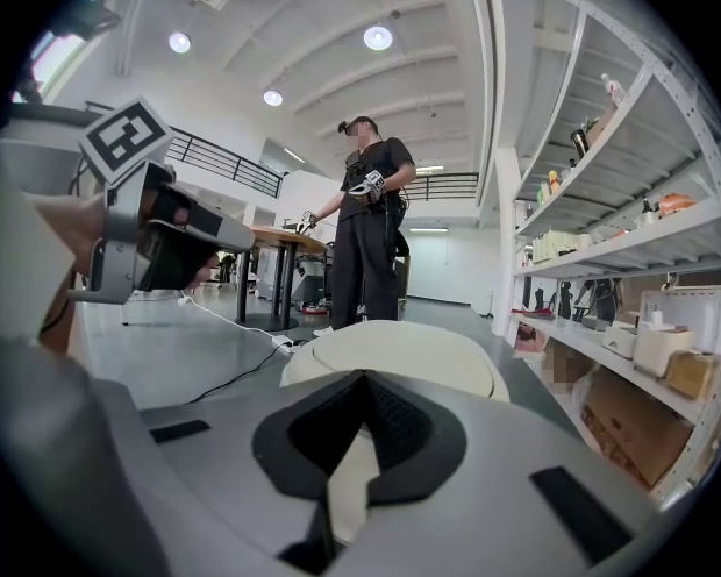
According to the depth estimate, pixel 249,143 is 384 cm from the camera.
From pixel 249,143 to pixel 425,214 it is 561 cm.
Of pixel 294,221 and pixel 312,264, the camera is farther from pixel 294,221.
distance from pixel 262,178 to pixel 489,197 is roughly 625 cm
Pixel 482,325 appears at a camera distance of 219 cm.
